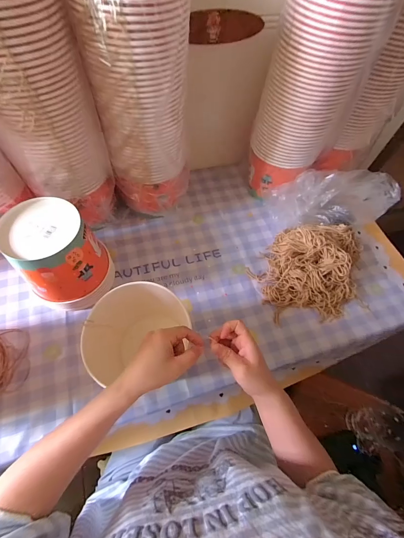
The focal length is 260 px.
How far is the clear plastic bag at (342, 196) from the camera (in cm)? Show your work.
Endpoints: (266, 201), (401, 196)
Real size ≈ 32.7 cm
Apparent size = √((401 - 266)² + (201 - 196)²) = 135 px
Depth = focal length · real size / apparent size = 260 · 32.7 / 135 = 63.0 cm
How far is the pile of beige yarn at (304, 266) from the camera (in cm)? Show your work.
Endpoints: (248, 274), (354, 274)
Real size ≈ 23.5 cm
Apparent size = 354 - 248 = 106 px
Depth = focal length · real size / apparent size = 260 · 23.5 / 106 = 57.6 cm
